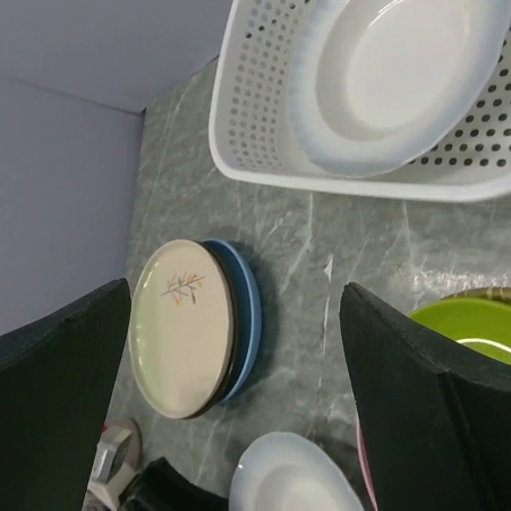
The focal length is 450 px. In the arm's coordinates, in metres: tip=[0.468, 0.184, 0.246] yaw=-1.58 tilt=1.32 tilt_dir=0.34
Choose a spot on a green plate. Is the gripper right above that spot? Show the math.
Green plate: pixel (494, 329)
Where the gripper would land: (500, 319)
Gap right in the picture ≈ -0.005 m
Gap up in the picture ≈ -0.005 m
Picture right, in the arm's axes = (cos(yaw), sin(yaw)) = (cos(-1.58), sin(-1.58)) = (-0.009, -1.000)
Picture up, in the arm's axes = (-sin(yaw), cos(yaw)) = (1.000, -0.009)
Move = gap right × picture right + gap up × picture up = -0.005 × (-0.009, -1.000) + (-0.005) × (1.000, -0.009) = (-0.005, 0.005) m
Goal = tip + move = (0.468, 0.184) + (-0.005, 0.005) = (0.463, 0.189) m
Distance to move = √((-0.005)² + 0.005²) = 0.007 m
Lined up (within 0.02 m)? 0.007 < 0.02, so yes
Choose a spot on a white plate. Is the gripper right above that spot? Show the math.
White plate: pixel (399, 51)
Where the gripper would land: (500, 319)
Gap right in the picture ≈ -0.064 m
Gap up in the picture ≈ 0.234 m
Picture right, in the arm's axes = (cos(yaw), sin(yaw)) = (cos(-1.58), sin(-1.58)) = (-0.009, -1.000)
Picture up, in the arm's axes = (-sin(yaw), cos(yaw)) = (1.000, -0.009)
Move = gap right × picture right + gap up × picture up = -0.064 × (-0.009, -1.000) + 0.234 × (1.000, -0.009) = (0.235, 0.062) m
Goal = tip + move = (0.468, 0.184) + (0.235, 0.062) = (0.703, 0.246) m
Distance to move = √(0.235² + 0.062²) = 0.243 m
Lined up (within 0.02 m)? 0.243 ≥ 0.02, so no
